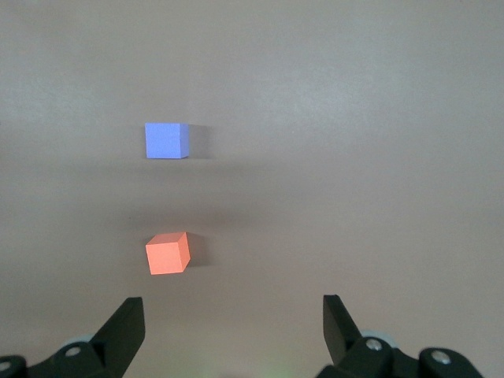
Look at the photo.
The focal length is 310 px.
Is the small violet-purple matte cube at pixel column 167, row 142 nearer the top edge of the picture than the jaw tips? yes
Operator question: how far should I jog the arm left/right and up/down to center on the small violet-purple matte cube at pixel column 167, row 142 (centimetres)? left by 13.3, up by 10.0
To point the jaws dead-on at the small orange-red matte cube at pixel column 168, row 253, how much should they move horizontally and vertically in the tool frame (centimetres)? left by 14.3, down by 10.4
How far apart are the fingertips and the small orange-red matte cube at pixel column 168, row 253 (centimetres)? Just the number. 43.1
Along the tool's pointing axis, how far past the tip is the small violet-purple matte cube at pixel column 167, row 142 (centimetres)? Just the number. 37.0
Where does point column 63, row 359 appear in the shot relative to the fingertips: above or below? below
